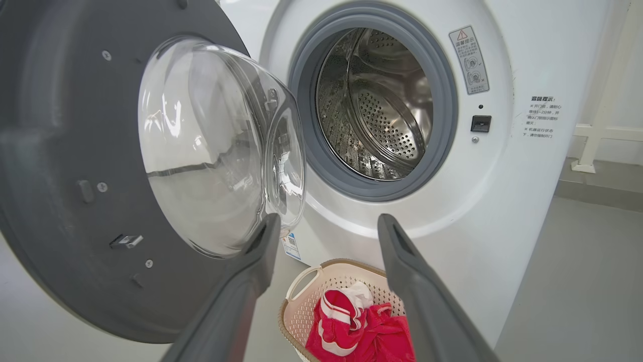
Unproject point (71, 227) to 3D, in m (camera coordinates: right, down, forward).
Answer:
(-0.152, 0.029, 0.147)

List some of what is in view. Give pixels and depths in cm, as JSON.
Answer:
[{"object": "basket", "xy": [301, 301], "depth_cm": 51.9}, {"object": "clothes", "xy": [361, 327], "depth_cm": 45.8}]

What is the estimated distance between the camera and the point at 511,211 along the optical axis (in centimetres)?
32.6

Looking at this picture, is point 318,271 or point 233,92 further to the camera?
point 318,271

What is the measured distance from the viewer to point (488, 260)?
0.374m

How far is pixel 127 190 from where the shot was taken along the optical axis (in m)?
0.178

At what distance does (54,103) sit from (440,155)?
1.361ft

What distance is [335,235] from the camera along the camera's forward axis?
587 millimetres

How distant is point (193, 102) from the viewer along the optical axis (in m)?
0.220

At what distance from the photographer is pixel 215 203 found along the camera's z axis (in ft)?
0.786

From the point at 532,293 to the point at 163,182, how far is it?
784mm

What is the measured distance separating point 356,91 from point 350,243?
0.460 meters

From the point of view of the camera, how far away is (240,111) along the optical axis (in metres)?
0.265

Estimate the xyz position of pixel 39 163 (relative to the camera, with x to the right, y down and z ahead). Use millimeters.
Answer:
(-159, -9, 134)

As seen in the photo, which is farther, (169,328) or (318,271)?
(318,271)

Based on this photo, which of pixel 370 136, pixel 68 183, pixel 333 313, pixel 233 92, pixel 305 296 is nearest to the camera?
pixel 68 183

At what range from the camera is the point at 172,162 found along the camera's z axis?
0.204 m

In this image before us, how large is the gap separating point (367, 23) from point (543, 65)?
22.5cm
